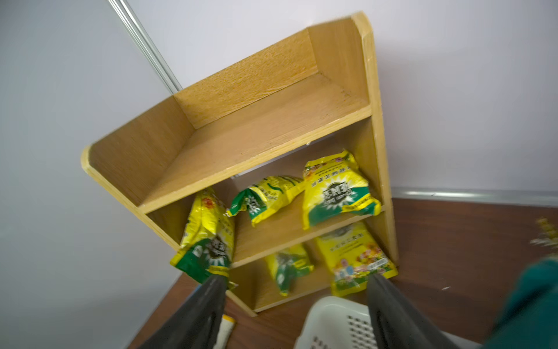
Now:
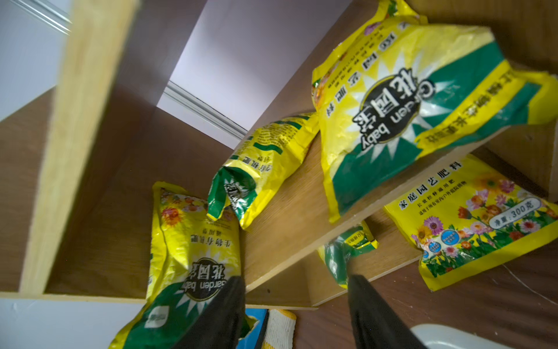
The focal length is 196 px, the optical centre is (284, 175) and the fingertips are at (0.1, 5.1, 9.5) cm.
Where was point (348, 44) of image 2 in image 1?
[327, 159]
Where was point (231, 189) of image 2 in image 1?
[251, 201]
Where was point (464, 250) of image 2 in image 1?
[355, 279]
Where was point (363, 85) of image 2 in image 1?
[330, 181]
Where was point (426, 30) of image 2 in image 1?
[353, 173]
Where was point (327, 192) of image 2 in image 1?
[304, 218]
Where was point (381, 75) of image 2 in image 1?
[337, 180]
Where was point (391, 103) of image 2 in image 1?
[338, 192]
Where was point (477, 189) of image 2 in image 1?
[366, 249]
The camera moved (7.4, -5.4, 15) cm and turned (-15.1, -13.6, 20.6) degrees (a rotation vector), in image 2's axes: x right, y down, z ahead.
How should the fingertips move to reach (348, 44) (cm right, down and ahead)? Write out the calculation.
In image 1: (327, 159)
Lens distortion: small, but non-square pixels can throw off triangulation
Estimated depth ≈ 16.4 cm
Right of the camera ≈ 5.4 cm
Down from the camera ≈ -10.2 cm
Offset = (right, down, depth) - fingertips = (5.4, -10.2, 16.4) - (0.1, 5.1, 9.5) = (5.3, -15.3, 6.9) cm
If I closed now, would that point be between the fingertips? no
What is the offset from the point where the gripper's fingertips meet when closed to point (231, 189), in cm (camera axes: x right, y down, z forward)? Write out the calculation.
In image 1: (251, 201)
Lens distortion: small
Without the rotation = (251, 201) rotated by (15.1, 13.6, -20.6) degrees = (299, 151)
Disparity in x = 299 - 231 = 68 px
Pixels from centre = 299 - 284 = 15 px
Depth = (focal length · move right - pixels from centre · move ahead) / disparity = (196 · 7.4 - 15 · 15) / 68 = (1450.4 - 225) / 68 = 1225.4 / 68 = 18.0 cm
Right of the camera = (x - centre x) · depth / focal length = (231 - 284) · 18.0 / 196 = -4.9 cm
Down from the camera = (y - centre y) · depth / focal length = (189 - 175) · 18.0 / 196 = 1.3 cm
Offset = (right, down, depth) - fingertips = (-4.9, 1.3, 18.0) - (0.1, 5.1, 9.5) = (-5.0, -3.8, 8.5) cm
If I closed now, would that point be between the fingertips? no
